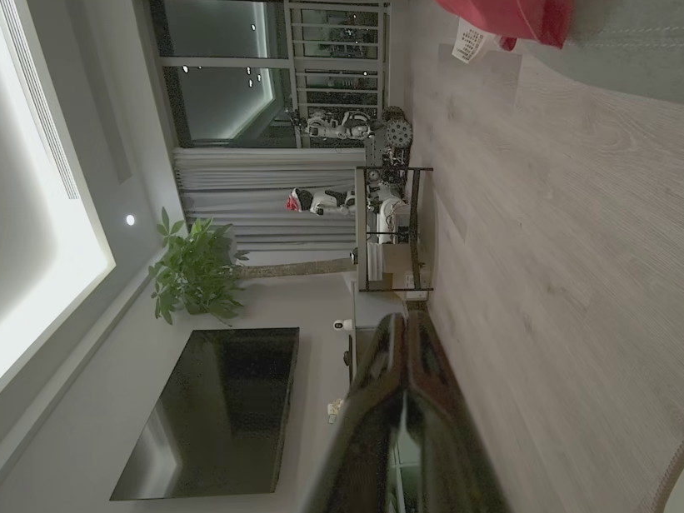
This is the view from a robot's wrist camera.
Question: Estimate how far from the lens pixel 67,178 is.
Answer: about 3.54 m

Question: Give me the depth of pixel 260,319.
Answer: about 3.36 m

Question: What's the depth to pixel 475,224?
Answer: about 1.66 m

